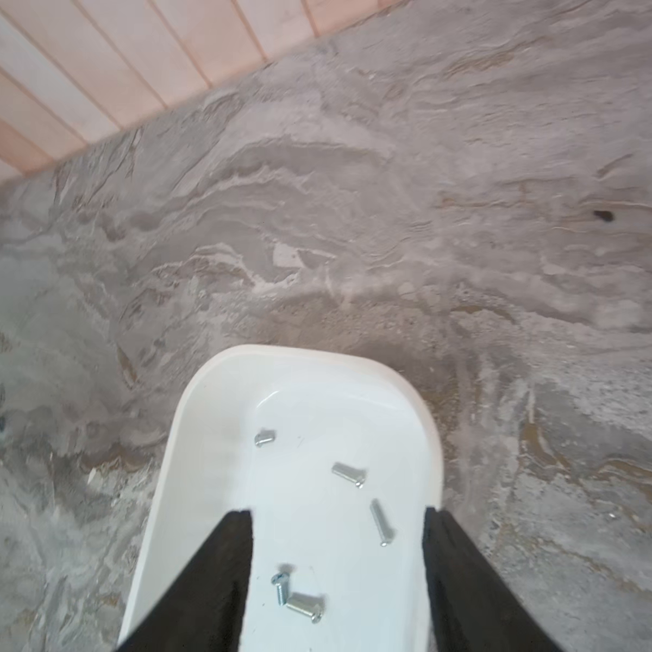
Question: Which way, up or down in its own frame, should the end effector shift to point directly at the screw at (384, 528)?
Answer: down

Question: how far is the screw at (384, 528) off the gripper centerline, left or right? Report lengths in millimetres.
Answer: 27 millimetres right

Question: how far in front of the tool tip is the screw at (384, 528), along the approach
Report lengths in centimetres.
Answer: 9.0 centimetres

